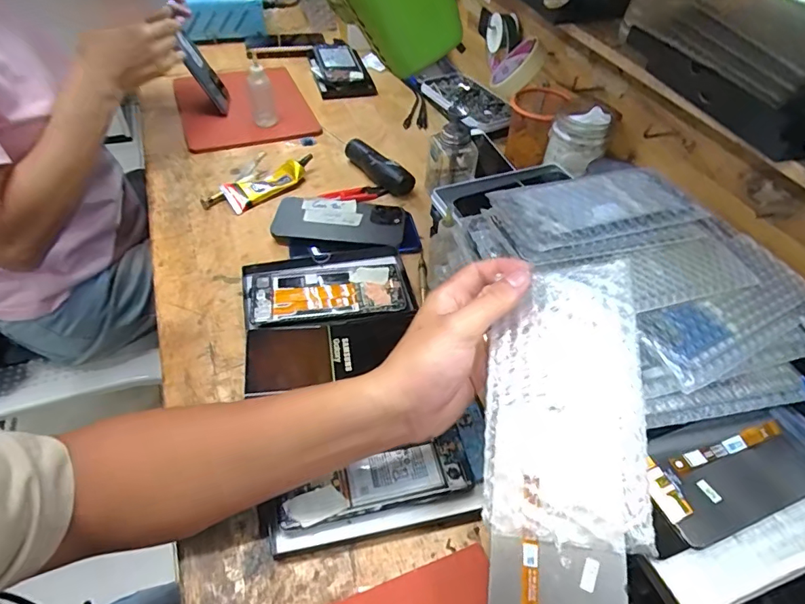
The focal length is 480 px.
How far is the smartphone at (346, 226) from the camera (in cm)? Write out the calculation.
Edges: (273, 219), (405, 226)
Real size across the view: about 16.5 cm
Size in pixels = sqrt((405 - 273)^2 + (226 - 219)^2) = 132 px
Distance = focal length * real size / size in pixels = 480 * 16.5 / 132 = 60.0 cm
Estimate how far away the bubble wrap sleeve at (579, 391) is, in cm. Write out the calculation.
Edges: (549, 271), (570, 544)
Real size across the view: about 16.7 cm
Size in pixels = sqrt((570 - 549)^2 + (544 - 271)^2) = 274 px
Distance = focal length * real size / size in pixels = 480 * 16.7 / 274 = 29.3 cm
